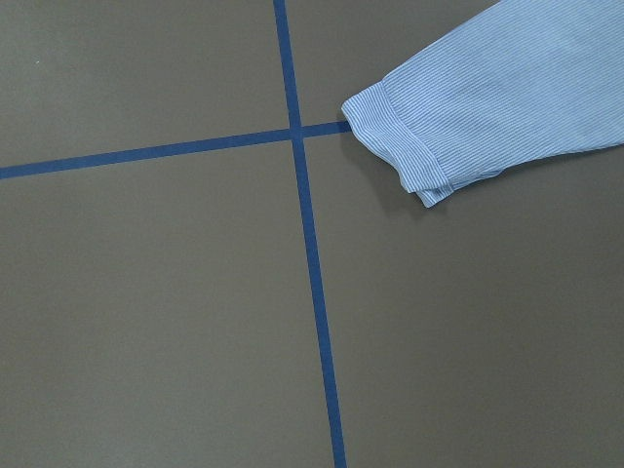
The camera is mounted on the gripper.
The 3D distance between the spot at (316, 182) and the spot at (356, 265) comes to 3.1 inches.
In this image, the depth of the spot at (313, 292) is roughly 15.3 inches.
The estimated depth of the spot at (143, 239) from the camera is 15.5 inches.
